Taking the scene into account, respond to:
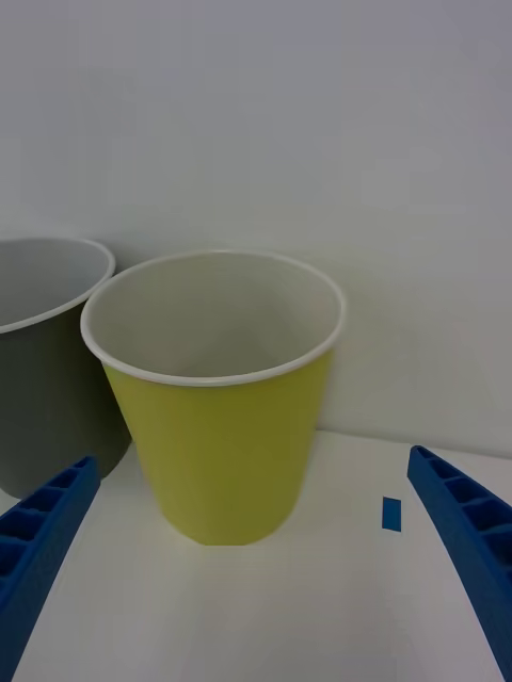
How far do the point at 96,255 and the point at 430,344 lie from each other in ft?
1.174

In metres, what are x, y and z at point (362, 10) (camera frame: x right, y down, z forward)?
(0.081, -0.245, 0.303)

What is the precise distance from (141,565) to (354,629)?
0.639 ft

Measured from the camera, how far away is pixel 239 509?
1.196ft

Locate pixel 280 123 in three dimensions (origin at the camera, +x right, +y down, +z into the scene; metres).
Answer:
(0.024, -0.189, 0.355)

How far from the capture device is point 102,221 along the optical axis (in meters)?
0.443

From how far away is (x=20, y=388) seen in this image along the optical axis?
34.3 centimetres

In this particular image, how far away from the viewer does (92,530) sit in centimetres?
41.7

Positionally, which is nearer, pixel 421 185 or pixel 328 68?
pixel 328 68

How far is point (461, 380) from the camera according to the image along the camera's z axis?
44.7 centimetres

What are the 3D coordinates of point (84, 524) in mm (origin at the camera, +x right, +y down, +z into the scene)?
(-169, 183, 421)

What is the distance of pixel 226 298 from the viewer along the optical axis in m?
0.436

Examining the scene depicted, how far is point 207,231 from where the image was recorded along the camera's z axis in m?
0.423

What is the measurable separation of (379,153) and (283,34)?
119mm

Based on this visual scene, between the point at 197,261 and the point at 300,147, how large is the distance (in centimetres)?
14.0

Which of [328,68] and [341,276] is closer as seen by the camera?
[328,68]

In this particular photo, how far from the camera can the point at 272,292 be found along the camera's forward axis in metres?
0.417

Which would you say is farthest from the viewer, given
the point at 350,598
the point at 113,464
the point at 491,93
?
the point at 113,464

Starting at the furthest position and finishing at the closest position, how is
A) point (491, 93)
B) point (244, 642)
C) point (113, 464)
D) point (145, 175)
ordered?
1. point (113, 464)
2. point (145, 175)
3. point (244, 642)
4. point (491, 93)

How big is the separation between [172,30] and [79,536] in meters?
0.464

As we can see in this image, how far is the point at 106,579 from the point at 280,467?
0.195 meters

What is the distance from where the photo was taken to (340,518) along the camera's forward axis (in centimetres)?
42.5
